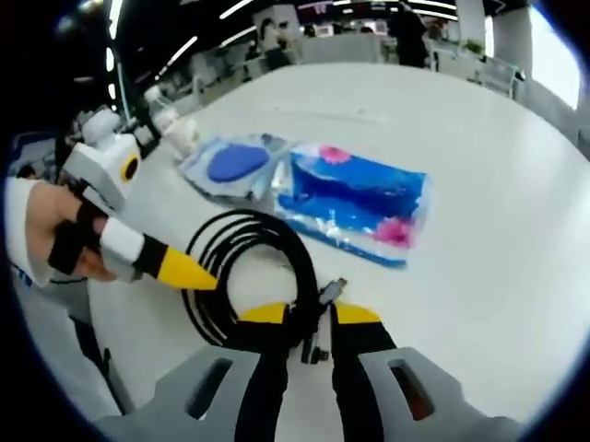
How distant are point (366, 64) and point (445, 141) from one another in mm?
632

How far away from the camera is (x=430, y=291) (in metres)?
0.11

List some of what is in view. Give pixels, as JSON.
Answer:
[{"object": "coiled black cable", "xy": [243, 276]}]

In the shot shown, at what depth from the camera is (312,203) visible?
17.9 centimetres

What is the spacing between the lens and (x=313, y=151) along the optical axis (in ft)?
0.67

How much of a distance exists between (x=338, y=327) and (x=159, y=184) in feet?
1.36

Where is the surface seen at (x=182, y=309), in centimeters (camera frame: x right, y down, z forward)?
(-11.7, 9.0, 14.5)

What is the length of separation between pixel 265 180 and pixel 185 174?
0.18 meters

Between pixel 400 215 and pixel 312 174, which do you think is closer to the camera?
pixel 400 215

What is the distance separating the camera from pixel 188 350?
118 millimetres

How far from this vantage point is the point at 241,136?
11.96 inches

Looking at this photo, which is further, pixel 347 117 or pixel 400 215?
pixel 347 117

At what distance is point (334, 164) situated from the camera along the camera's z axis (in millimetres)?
209

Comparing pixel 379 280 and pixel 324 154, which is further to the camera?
pixel 324 154

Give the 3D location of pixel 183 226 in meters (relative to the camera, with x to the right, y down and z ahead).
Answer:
(-0.155, 0.013, 0.216)

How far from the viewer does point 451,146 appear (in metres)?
0.20

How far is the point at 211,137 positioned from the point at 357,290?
16.48 inches

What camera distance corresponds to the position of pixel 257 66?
3079 mm
